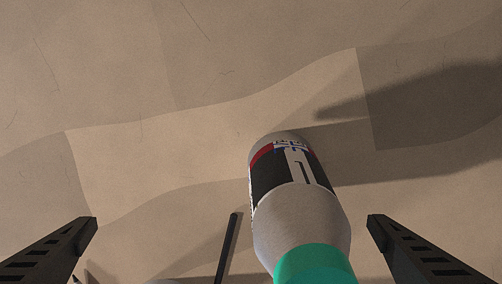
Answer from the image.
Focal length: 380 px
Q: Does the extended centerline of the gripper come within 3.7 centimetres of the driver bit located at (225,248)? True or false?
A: false
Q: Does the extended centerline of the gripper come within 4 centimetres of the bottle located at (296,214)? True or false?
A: true
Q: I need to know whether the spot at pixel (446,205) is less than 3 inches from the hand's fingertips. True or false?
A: false
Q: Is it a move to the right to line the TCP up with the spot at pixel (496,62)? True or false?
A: true
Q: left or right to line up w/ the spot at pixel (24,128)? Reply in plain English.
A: To reach the spot at pixel (24,128), the hand has to go left.
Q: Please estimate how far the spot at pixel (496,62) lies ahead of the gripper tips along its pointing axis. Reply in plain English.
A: The gripper's remaining advance to be level with the spot at pixel (496,62) is 9.0 centimetres.
